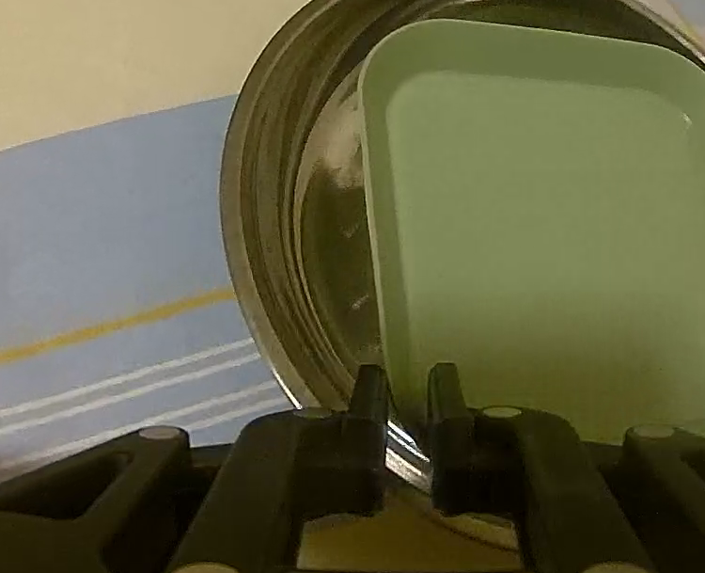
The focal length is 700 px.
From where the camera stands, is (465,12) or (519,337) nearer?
(519,337)

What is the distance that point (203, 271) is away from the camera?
214 millimetres

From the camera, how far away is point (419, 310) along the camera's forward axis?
0.618ft

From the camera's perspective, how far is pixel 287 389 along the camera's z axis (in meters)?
0.17

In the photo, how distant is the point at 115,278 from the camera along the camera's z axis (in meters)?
0.21

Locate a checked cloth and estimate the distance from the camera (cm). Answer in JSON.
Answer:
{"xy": [72, 142], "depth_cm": 22.2}

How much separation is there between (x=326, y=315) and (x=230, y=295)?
37 mm

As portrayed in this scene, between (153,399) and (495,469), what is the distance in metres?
0.12

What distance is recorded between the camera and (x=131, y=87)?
23.4 centimetres

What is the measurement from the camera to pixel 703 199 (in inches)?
8.55

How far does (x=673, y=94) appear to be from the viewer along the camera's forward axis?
0.752ft

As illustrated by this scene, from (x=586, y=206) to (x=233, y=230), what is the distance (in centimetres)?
10.8

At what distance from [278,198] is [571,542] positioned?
144 mm

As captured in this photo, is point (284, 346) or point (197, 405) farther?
point (197, 405)

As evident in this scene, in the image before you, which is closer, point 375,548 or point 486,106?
point 375,548

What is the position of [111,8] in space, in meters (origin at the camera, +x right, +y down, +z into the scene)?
(-0.095, -0.104, 0.245)

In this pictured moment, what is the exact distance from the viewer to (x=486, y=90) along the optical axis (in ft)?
0.72

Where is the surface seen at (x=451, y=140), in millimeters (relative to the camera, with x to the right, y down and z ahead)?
(30, -44, 209)
